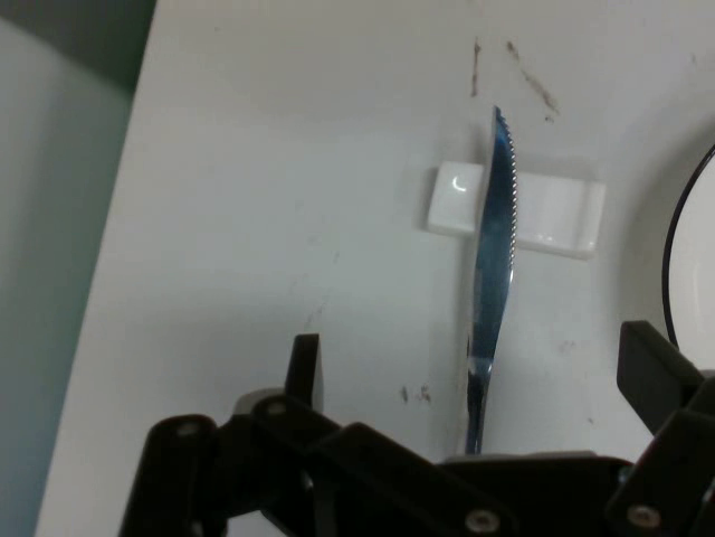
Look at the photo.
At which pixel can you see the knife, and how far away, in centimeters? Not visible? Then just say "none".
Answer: column 492, row 280, 30.0 cm
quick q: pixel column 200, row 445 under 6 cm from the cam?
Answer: nope
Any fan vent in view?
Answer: nope
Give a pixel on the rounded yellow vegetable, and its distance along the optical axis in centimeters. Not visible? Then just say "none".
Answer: none
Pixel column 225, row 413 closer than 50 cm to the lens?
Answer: yep
